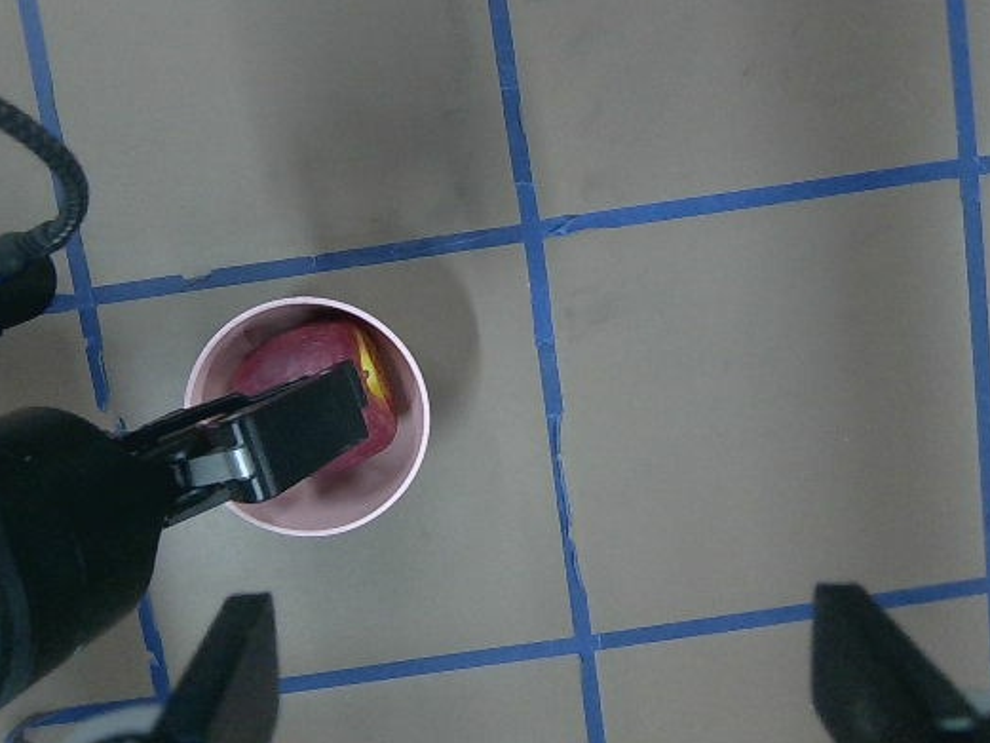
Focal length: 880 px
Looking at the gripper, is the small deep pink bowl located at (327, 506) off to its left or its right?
left
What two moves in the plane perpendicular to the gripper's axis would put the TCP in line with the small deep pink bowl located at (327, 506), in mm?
left 88 / down 80
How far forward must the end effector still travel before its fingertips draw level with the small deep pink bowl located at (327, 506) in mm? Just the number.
278
